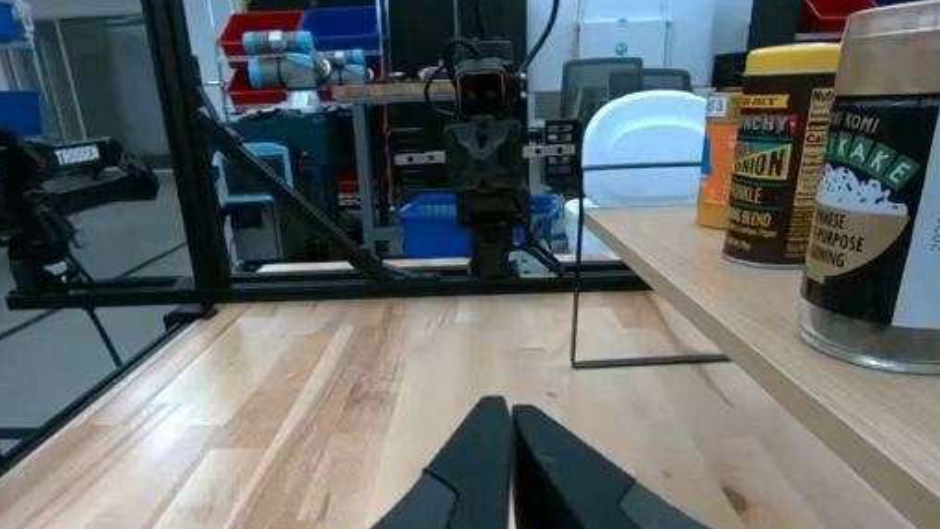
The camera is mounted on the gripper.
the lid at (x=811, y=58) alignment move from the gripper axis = 6 inches right and 3 inches up
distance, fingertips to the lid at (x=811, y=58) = 11 inches
